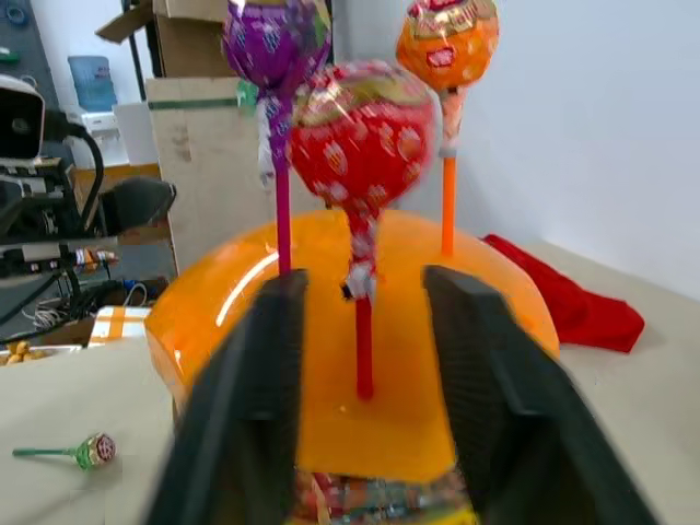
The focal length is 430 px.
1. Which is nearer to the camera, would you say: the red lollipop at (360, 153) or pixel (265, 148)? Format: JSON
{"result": "red lollipop at (360, 153)"}
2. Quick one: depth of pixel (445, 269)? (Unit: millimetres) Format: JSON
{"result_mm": 95}
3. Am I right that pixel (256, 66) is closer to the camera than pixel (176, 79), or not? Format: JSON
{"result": true}
